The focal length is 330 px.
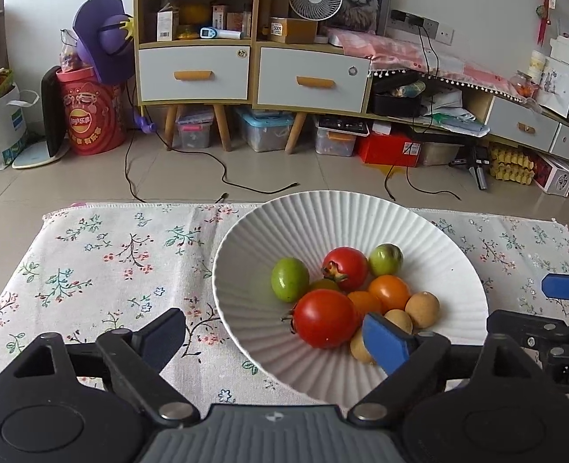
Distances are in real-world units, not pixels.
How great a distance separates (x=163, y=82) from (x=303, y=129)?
1.719 feet

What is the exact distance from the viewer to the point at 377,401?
0.063 metres

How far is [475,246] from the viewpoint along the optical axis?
33.8 centimetres

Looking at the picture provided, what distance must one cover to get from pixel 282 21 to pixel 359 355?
3.185 feet

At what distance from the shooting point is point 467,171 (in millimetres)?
1252

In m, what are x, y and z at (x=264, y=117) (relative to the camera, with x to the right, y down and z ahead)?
(-0.067, -0.401, 1.110)

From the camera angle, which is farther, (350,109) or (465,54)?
(465,54)

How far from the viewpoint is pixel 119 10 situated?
862mm

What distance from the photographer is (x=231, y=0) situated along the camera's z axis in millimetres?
938

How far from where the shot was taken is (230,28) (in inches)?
37.10

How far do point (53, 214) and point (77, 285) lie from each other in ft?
0.426

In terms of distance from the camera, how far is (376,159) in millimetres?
1168

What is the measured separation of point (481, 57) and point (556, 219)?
2.624 ft

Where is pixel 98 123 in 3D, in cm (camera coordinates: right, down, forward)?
(-66.9, -39.6, 101.4)

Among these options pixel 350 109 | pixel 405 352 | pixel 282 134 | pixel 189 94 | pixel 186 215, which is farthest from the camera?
pixel 282 134

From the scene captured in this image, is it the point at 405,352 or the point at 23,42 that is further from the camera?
the point at 23,42

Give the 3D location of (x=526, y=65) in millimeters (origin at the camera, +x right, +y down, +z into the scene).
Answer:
(1186, -811, 1126)

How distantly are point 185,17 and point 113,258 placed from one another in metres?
0.983

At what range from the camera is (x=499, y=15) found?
3.305 ft

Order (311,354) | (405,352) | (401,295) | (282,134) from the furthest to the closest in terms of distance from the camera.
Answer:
(282,134)
(401,295)
(311,354)
(405,352)

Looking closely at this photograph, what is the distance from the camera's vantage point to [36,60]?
3.197 ft

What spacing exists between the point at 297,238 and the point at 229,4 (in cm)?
106.9

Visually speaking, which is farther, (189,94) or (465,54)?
(465,54)
